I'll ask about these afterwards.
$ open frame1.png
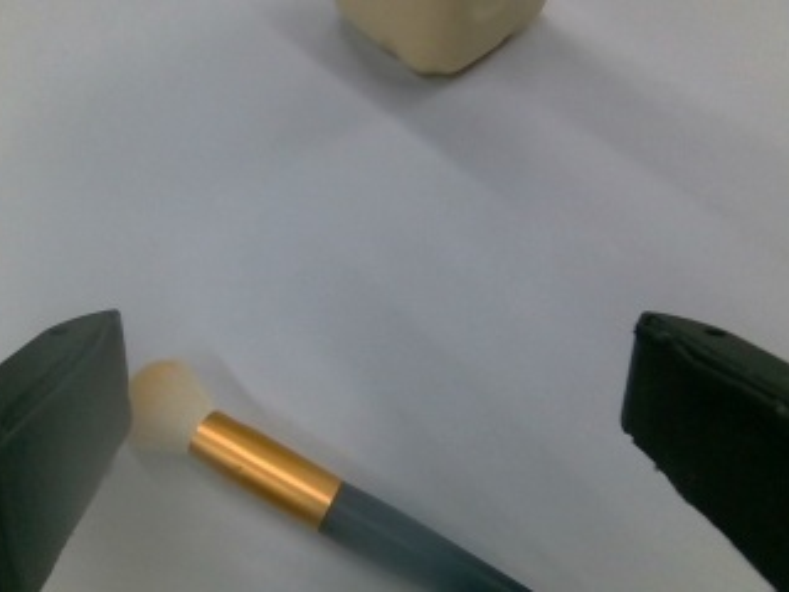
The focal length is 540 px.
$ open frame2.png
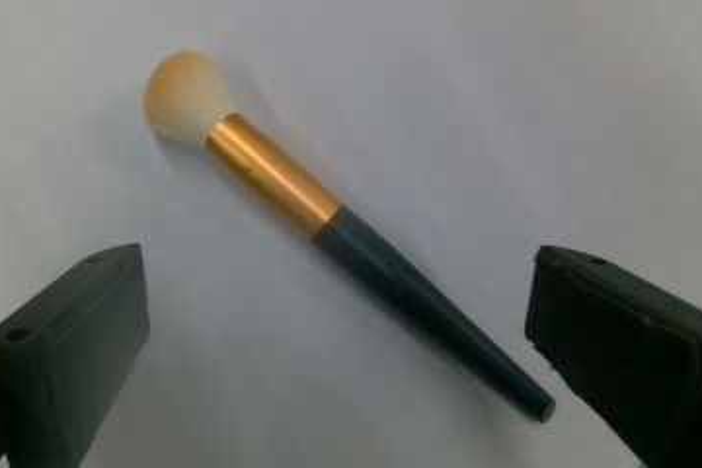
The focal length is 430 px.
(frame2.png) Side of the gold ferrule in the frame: left.
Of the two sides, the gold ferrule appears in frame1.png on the left.
